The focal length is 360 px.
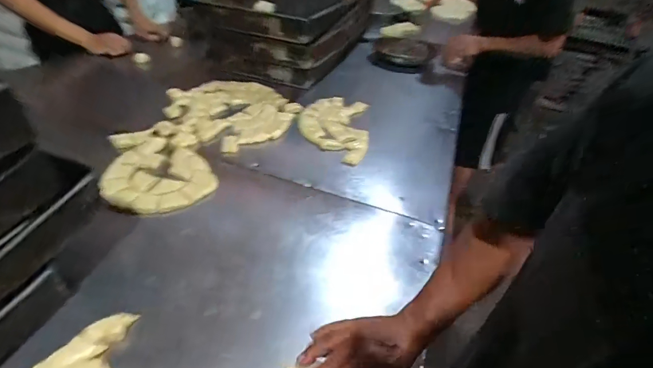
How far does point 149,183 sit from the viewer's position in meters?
0.651

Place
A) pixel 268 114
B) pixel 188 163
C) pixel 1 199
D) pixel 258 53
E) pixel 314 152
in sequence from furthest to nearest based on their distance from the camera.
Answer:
pixel 258 53 → pixel 268 114 → pixel 314 152 → pixel 188 163 → pixel 1 199

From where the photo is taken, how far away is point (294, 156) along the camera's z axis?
0.792 meters

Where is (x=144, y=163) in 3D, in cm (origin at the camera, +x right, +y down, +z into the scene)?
(-35.7, -4.1, 71.7)

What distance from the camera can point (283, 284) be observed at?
1.833 ft

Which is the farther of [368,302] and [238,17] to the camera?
[238,17]

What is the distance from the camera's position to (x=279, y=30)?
93.8cm

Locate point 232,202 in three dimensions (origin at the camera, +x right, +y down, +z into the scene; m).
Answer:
(-0.174, 0.034, 0.676)

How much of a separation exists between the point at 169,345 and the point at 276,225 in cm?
24.5

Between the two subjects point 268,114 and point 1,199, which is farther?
point 268,114

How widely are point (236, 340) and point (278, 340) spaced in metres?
0.055

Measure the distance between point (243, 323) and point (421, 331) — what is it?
0.785ft

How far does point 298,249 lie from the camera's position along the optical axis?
609mm

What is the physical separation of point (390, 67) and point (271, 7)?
17.53 inches

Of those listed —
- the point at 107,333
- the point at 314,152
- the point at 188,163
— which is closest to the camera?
the point at 107,333

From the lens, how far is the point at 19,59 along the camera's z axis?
1.999 m

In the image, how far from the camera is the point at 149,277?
0.540 m

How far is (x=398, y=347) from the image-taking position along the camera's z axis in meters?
0.430

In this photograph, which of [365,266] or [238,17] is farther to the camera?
[238,17]

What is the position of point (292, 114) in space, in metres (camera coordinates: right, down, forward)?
(-0.084, -0.176, 0.915)

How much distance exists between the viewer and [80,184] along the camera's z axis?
466mm

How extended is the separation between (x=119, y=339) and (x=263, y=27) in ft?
2.559

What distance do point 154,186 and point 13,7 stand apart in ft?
2.724
